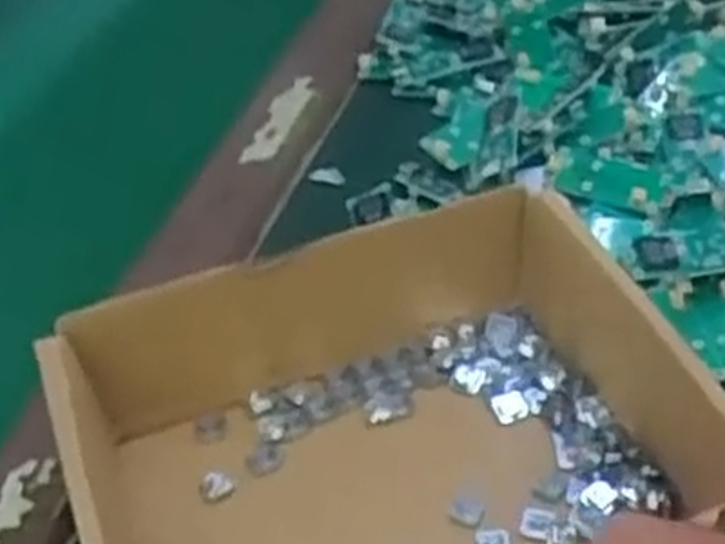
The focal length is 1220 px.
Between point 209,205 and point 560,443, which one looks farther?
point 209,205

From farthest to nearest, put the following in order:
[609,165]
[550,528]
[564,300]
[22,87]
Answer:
1. [22,87]
2. [609,165]
3. [564,300]
4. [550,528]

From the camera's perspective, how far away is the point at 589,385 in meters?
0.392

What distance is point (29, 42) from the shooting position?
2.570 ft

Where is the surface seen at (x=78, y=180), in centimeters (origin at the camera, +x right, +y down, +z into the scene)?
(-18.2, -6.0, 81.8)

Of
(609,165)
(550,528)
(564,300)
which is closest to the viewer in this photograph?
(550,528)

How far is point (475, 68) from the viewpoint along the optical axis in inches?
21.06

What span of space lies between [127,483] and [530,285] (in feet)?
0.473

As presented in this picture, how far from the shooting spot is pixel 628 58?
51.2 cm

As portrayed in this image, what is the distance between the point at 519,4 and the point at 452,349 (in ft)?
0.673

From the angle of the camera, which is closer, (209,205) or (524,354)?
(524,354)

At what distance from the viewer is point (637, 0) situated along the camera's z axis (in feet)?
1.792

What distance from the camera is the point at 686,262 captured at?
42.9 centimetres

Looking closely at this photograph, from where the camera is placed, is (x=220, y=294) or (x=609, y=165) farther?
(x=609, y=165)

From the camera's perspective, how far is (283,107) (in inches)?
21.15

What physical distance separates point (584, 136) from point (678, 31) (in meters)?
0.075

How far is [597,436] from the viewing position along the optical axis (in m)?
0.376

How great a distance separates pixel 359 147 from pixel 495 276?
0.394 feet

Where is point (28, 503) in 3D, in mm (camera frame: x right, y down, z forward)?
(-101, 71, 390)

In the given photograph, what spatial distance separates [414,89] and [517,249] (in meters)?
0.149

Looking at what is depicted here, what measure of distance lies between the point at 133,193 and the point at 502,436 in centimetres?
49.6

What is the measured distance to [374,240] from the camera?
397mm

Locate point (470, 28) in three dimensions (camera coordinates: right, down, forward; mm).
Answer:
(49, -112, 556)
